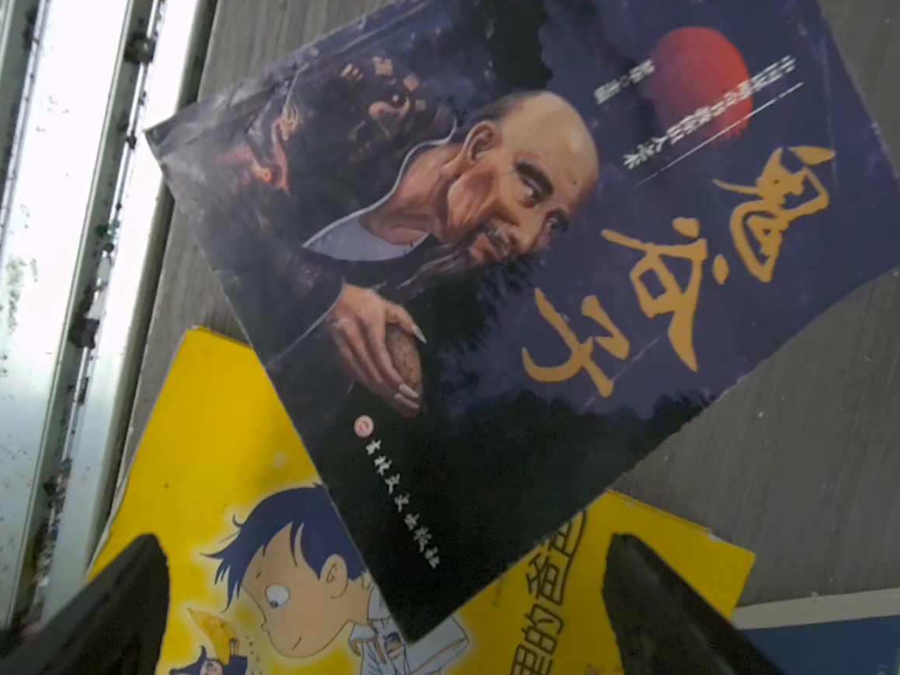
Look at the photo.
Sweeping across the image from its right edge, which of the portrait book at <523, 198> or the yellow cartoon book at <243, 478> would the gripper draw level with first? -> The portrait book.
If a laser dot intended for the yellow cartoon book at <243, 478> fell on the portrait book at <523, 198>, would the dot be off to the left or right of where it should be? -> Right.
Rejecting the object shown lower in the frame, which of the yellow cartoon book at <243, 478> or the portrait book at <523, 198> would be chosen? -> The portrait book.
